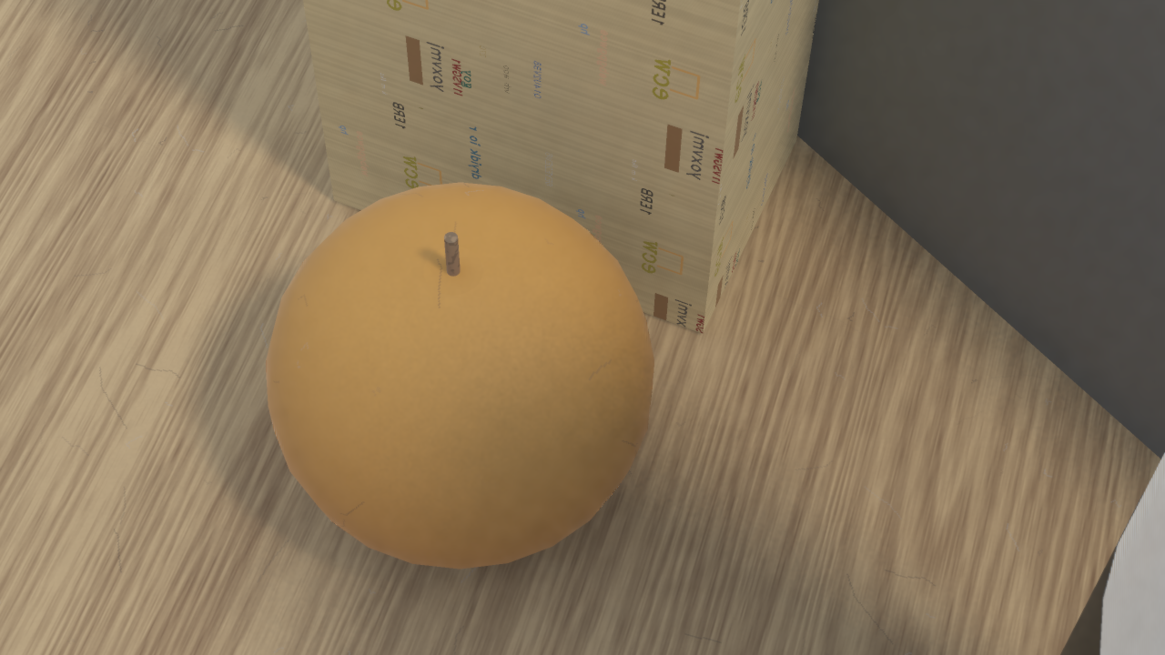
Depth of the spot at pixel (126, 555) from the viewer? Write numbers in words.
Forty centimetres

the depth at the spot at pixel (630, 272)? Write numbers in words.
Forty-two centimetres

How far away does the spot at pixel (619, 59) sit from the point where this was shot? Write numbers in words.
Thirty-seven centimetres

